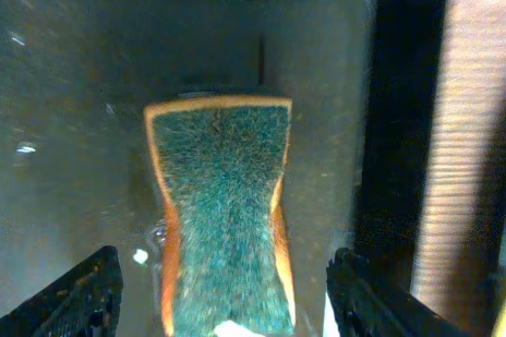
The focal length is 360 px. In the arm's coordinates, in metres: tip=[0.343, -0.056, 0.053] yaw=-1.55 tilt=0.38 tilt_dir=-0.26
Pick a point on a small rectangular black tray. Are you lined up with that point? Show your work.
Small rectangular black tray: at (37, 108)
Where the gripper would land: (214, 229)
Offset right in the image ≈ -0.069 m
Offset up in the image ≈ 0.041 m
Image right, in the arm's axes = (cos(yaw), sin(yaw)) = (cos(-1.55), sin(-1.55)) = (0.021, -1.000)
Image up, in the arm's axes = (-sin(yaw), cos(yaw)) = (1.000, 0.021)
Move = offset right × image right + offset up × image up = -0.069 × (0.021, -1.000) + 0.041 × (1.000, 0.021) = (0.040, 0.070) m
Goal = tip + move = (0.343, -0.056) + (0.040, 0.070) = (0.383, 0.014) m
Distance to move = √(0.040² + 0.070²) = 0.081 m
Lined up (within 0.02 m)? 0.081 ≥ 0.02, so no
